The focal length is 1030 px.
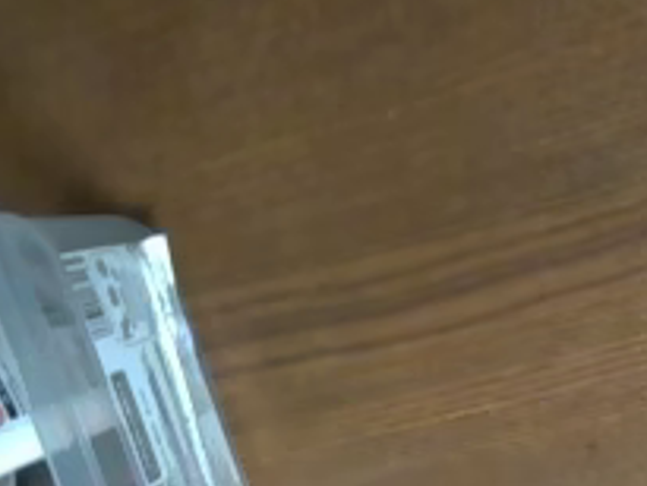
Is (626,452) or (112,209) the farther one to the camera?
(112,209)

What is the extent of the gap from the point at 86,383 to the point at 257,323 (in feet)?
0.256

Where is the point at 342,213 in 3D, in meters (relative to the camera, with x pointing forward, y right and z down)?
(0.324, 0.007, -0.009)

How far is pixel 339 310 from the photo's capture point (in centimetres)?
32.7

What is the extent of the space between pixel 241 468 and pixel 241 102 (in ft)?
0.383

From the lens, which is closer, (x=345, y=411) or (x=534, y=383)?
(x=534, y=383)

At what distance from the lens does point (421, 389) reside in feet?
1.051

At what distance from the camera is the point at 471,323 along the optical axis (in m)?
0.313

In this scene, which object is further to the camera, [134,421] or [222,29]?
[222,29]

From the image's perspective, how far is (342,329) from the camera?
0.327 metres

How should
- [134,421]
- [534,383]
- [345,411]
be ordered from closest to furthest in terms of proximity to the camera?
[134,421] → [534,383] → [345,411]

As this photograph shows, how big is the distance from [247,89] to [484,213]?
3.22 inches

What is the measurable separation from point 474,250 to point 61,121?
138 mm

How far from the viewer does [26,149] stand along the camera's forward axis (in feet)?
1.168

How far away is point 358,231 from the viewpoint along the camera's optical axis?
0.323 metres

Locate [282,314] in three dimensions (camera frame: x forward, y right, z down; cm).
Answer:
(33.3, -1.2, 2.3)

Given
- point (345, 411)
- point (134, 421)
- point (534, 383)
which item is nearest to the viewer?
point (134, 421)

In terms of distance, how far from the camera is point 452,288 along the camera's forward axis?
0.314m

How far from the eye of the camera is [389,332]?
0.322m

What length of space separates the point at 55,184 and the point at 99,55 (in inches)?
1.72

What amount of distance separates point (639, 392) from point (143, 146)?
172 mm

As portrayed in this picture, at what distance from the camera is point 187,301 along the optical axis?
0.343 m

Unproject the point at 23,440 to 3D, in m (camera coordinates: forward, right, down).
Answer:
(0.271, -0.073, 0.050)
